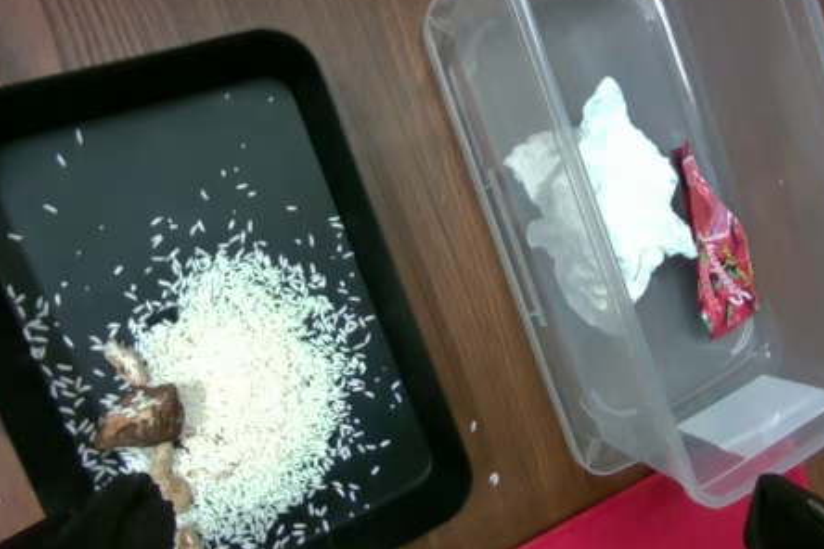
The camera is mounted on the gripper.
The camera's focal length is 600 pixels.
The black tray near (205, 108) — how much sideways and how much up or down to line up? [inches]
5.4 inches to the left; 0.8 inches up
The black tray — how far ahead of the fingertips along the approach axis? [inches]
10.2 inches
